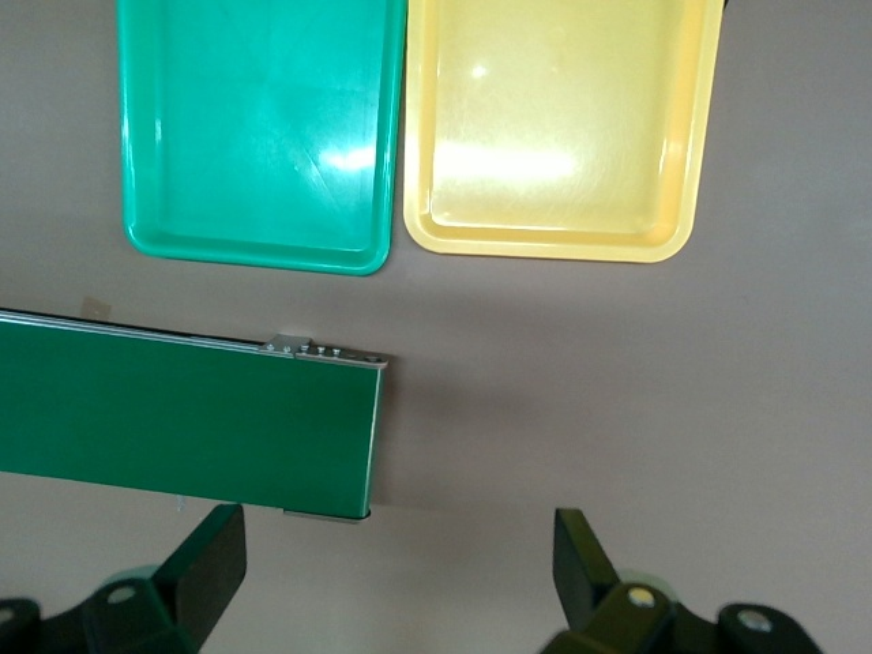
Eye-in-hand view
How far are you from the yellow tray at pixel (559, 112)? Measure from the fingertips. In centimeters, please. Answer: 43.1 cm
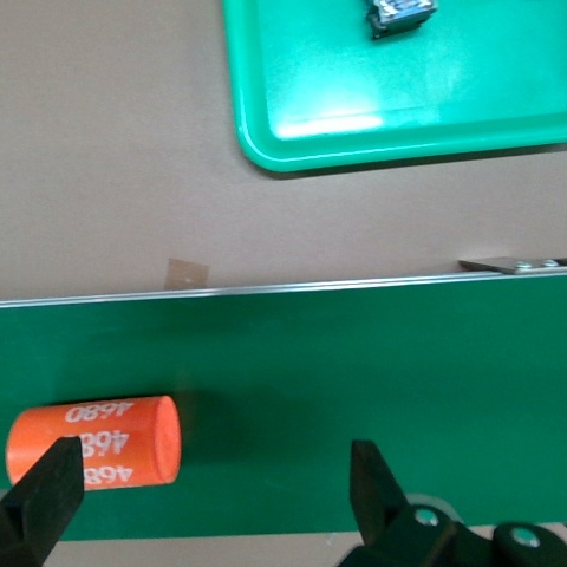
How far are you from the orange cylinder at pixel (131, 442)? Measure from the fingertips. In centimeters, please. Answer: 7.8 cm
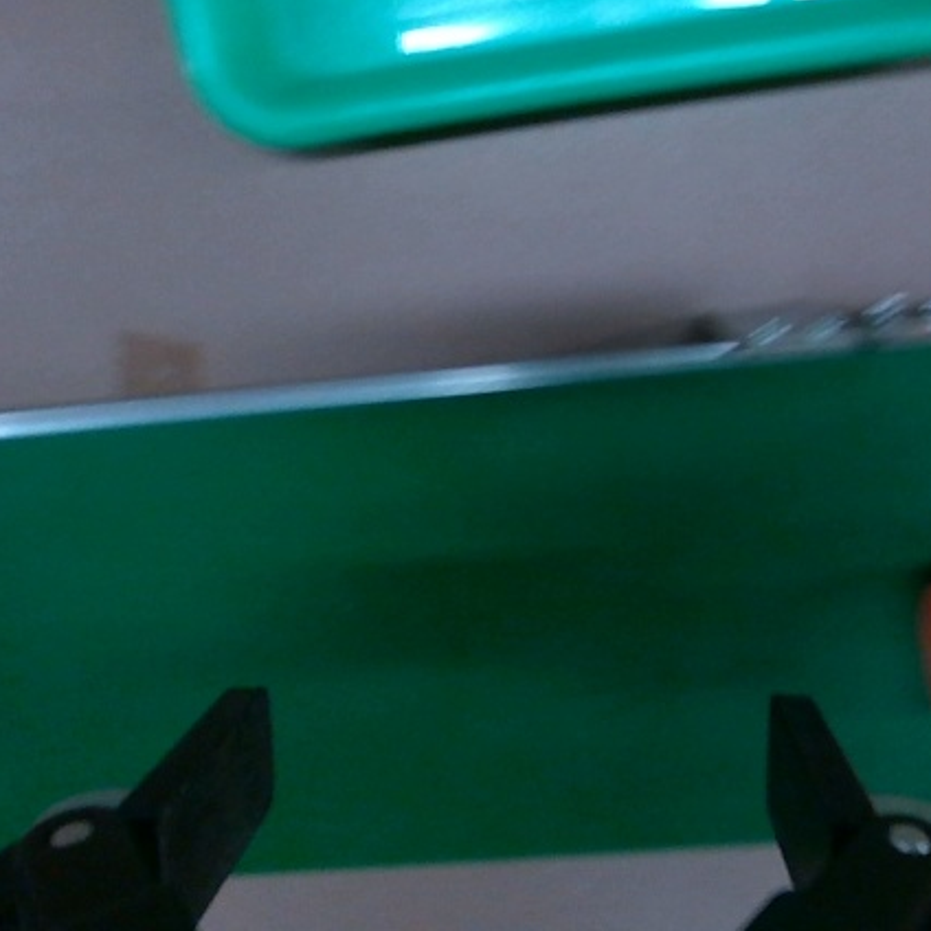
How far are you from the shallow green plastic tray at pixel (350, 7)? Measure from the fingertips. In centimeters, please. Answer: 21.8 cm
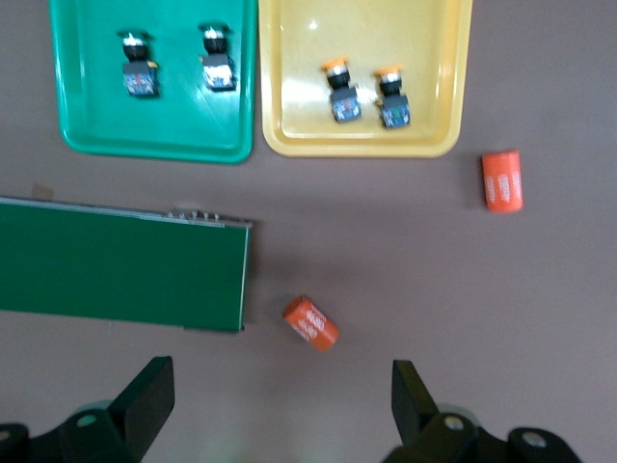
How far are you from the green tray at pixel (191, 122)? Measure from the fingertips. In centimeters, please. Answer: 43.7 cm
